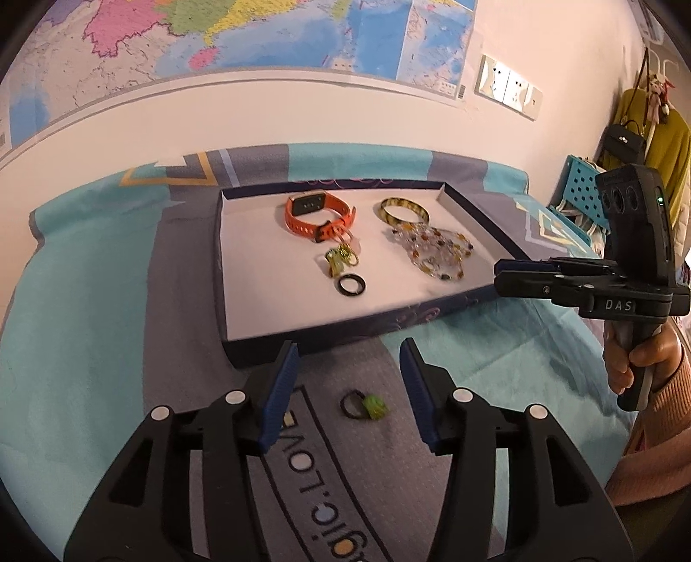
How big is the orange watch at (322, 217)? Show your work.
True span: about 6.9 cm
Edge pixels: (286, 203), (350, 228)
Apparent span = sqrt((350 - 286)^2 + (228 - 203)^2) = 69 px
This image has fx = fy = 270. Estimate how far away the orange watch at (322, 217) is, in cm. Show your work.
Depth = focal length * true span / apparent span = 270 * 6.9 / 69 = 27.0 cm
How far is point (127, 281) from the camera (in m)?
0.176
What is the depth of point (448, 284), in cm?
23.4
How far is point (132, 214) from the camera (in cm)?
25.3
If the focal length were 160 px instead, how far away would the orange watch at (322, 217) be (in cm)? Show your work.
Depth = focal length * true span / apparent span = 160 * 6.9 / 69 = 16.0 cm
